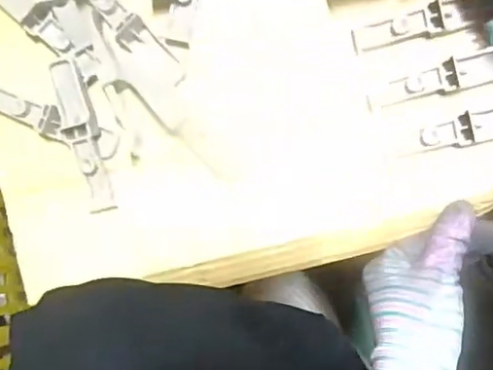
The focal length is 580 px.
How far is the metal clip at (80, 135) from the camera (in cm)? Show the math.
Opposite edges: (53, 62), (115, 207)
Physical span ≈ 10.3 cm
Span in the image = √((115 − 53)² + (207 − 62)²) = 158 px
Depth = focal length × physical span ÷ span in the image = 580 × 10.3 ÷ 158 = 37.8 cm
